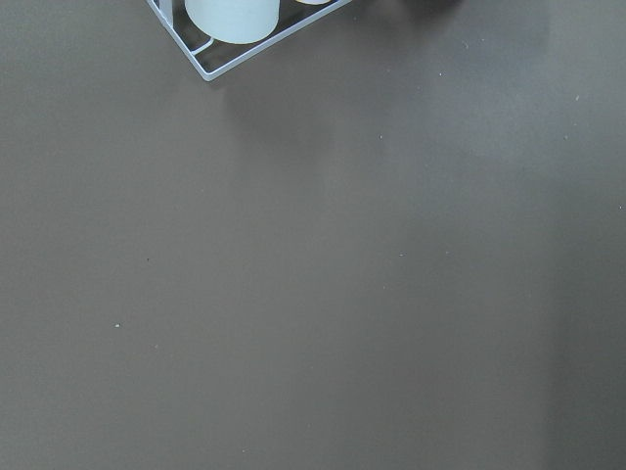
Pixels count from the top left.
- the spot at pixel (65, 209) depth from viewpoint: 39.2 centimeters
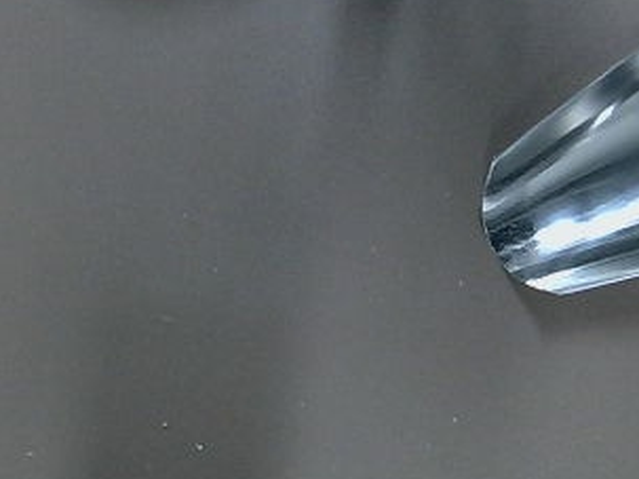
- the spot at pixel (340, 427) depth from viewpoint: 44.3 centimeters
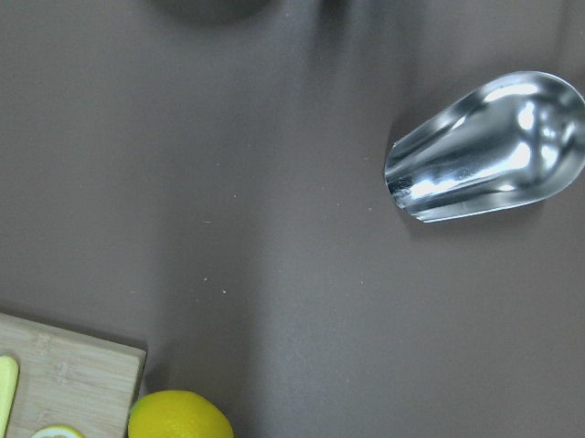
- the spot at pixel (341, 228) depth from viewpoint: 35.9 centimeters
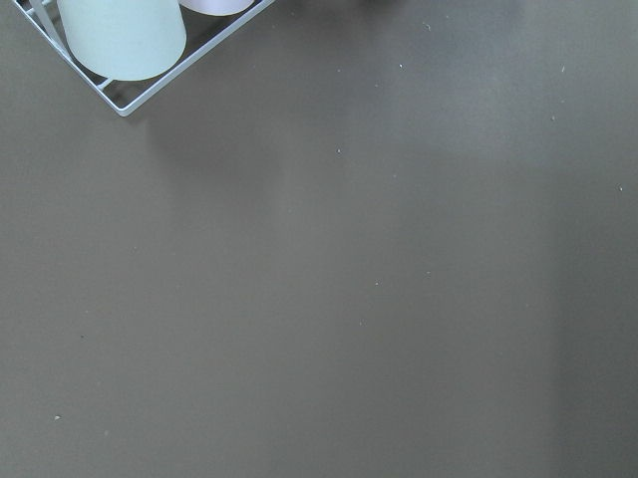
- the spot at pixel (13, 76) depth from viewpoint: 36.2 centimeters
